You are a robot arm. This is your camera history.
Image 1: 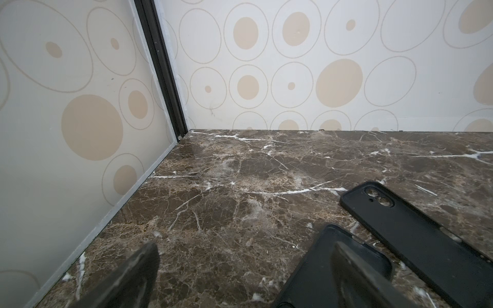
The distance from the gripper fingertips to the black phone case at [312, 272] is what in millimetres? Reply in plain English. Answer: The black phone case at [312, 272] is 137mm away.
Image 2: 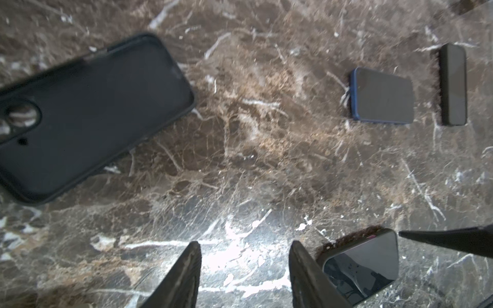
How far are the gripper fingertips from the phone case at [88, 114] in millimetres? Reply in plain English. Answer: The phone case at [88, 114] is 157mm away.
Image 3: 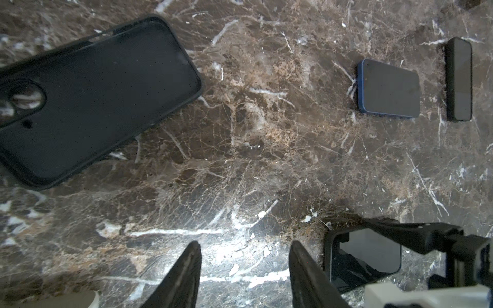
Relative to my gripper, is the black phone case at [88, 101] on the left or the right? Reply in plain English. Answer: Easy: left.
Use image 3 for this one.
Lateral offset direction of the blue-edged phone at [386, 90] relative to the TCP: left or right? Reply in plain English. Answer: Right, that's it.
